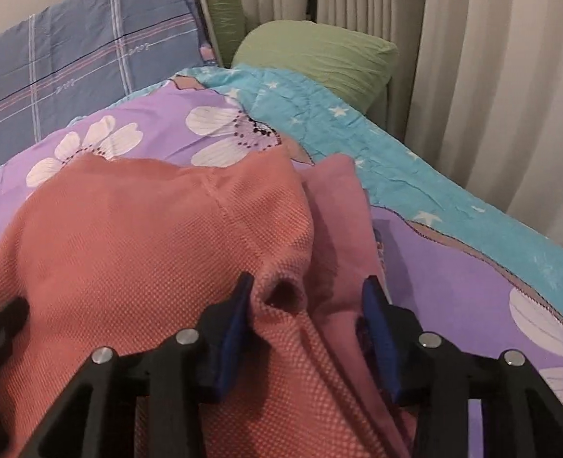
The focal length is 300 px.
Seen from the camera, the spot at pixel (168, 89) lies at a depth of 55cm.
From the viewpoint, the turquoise star-print cover @ (428, 198) is farther than the spot at pixel (186, 206) by approximately 12cm.
From the lens, the spot at pixel (425, 176) is about 28cm away.
Measured point to point, the turquoise star-print cover @ (428, 198) and the garment @ (154, 251) are 24cm apart.
The direct distance between the spot at pixel (186, 206) and the spot at pixel (261, 220) works out to 4cm.
